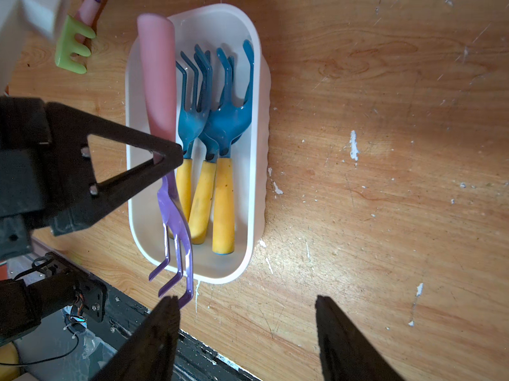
Horizontally speaking, does the pink handle @ (156, 28) need to move left or right to be in the middle of the image? Answer: right
Along the horizontal axis, does the yellow handle @ (224, 191) sit right of the gripper? Write 1 for yes and 0 for no. Answer: 0
Would you say the pink handle @ (156, 28) is farther from the viewer than the yellow handle @ (224, 191), or closer to the viewer? Answer: closer
Relative to the gripper, is the shallow white plastic tub @ (216, 26) on the right? Write 1 for yes and 0 for no. Answer: 0
Image-space vertical direction needed to move the shallow white plastic tub @ (216, 26) onto the yellow handle @ (224, 191): up or down? Answer: down
quick one: in the image, would the yellow handle @ (224, 191) go down or up to get to the pink handle @ (156, 28)? Answer: up
